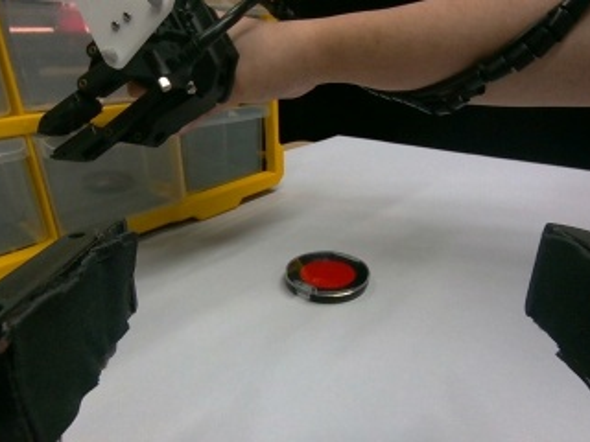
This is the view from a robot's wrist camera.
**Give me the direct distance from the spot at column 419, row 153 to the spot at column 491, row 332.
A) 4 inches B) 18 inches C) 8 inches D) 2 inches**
B) 18 inches

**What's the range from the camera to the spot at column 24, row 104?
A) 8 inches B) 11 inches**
B) 11 inches

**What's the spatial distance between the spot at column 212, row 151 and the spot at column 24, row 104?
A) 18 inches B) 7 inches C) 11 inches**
B) 7 inches

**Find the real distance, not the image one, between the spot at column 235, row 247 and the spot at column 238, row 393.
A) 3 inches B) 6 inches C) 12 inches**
B) 6 inches

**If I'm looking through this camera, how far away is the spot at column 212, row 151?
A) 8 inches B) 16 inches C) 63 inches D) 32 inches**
B) 16 inches

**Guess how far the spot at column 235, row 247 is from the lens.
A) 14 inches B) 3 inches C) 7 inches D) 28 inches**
A) 14 inches

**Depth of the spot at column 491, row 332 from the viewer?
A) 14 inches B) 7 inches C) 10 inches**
C) 10 inches

